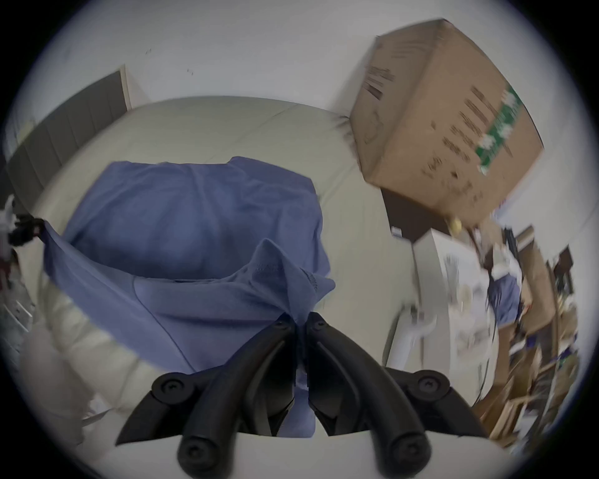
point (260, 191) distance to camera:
313 millimetres
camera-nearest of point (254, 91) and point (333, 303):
Point (333, 303)
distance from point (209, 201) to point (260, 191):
94 millimetres
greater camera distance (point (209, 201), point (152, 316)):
Point (209, 201)
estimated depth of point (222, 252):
248 millimetres
